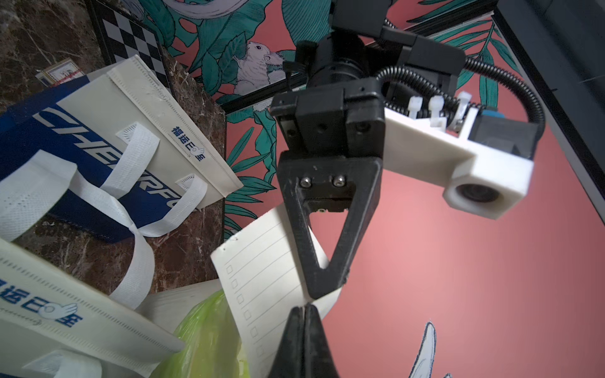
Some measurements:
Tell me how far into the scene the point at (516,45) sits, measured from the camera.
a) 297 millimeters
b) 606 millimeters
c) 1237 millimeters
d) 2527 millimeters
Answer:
b
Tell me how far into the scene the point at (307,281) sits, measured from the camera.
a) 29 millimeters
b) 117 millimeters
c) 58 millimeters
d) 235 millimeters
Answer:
b
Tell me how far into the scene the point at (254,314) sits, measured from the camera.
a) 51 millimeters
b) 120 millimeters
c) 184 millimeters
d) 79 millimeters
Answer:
b
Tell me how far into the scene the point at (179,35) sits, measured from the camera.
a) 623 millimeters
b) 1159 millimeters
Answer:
a
